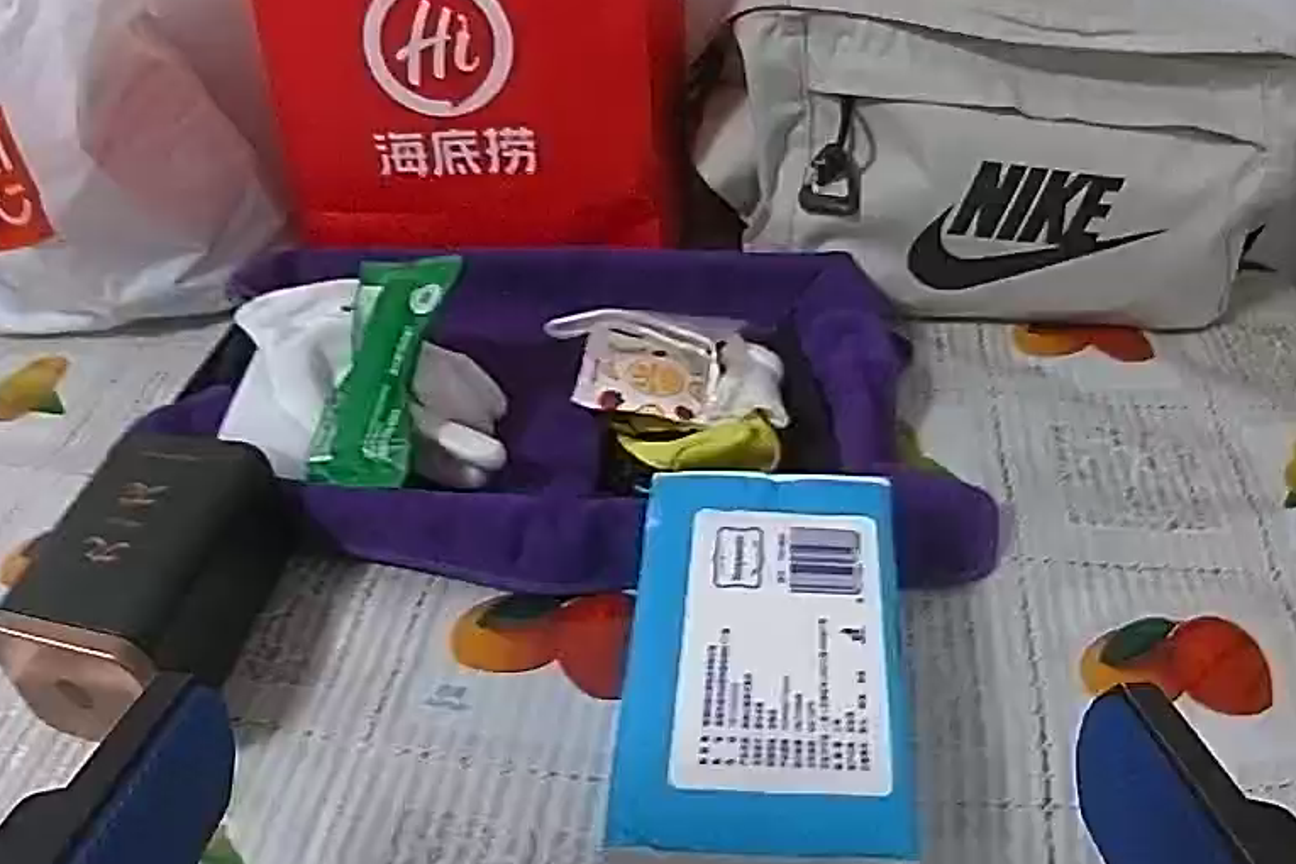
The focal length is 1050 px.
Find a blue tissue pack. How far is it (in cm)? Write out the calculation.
Location: (773, 695)
Edges: (620, 703), (910, 703)
Apparent span = 910 − 620 = 290 px
True span ≈ 8.8 cm
Depth = focal length × true span / apparent span = 1050 × 8.8 / 290 = 31.9 cm
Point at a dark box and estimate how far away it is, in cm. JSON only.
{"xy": [144, 576], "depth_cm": 34.7}
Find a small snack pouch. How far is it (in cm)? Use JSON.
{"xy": [653, 375], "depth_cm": 48.2}
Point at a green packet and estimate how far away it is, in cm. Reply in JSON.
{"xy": [383, 375], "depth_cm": 45.5}
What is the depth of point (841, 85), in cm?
53.1
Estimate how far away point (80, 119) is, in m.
0.492
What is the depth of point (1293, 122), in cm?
50.9
